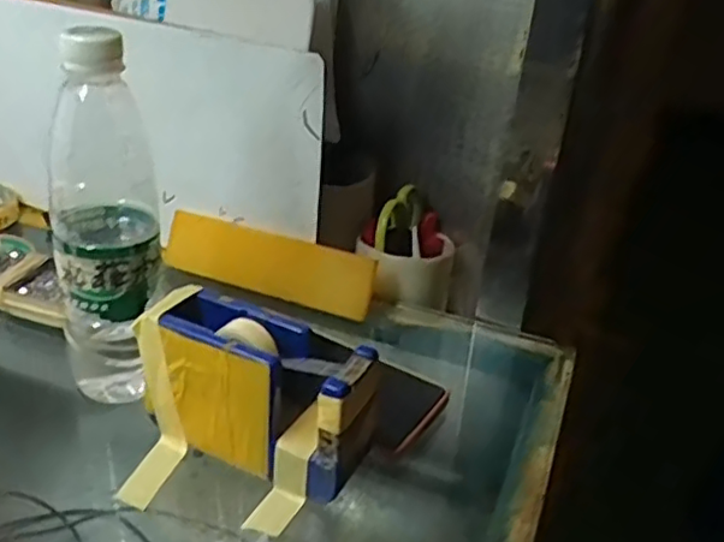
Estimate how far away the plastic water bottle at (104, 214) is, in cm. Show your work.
Edge pixels: (90, 27), (118, 403)
Actual span ≈ 22.5 cm
Apparent span = √((118 - 90)² + (403 - 27)²) = 377 px
Focal length ≈ 720 px
Depth = focal length × actual span / apparent span = 720 × 22.5 / 377 = 43.0 cm
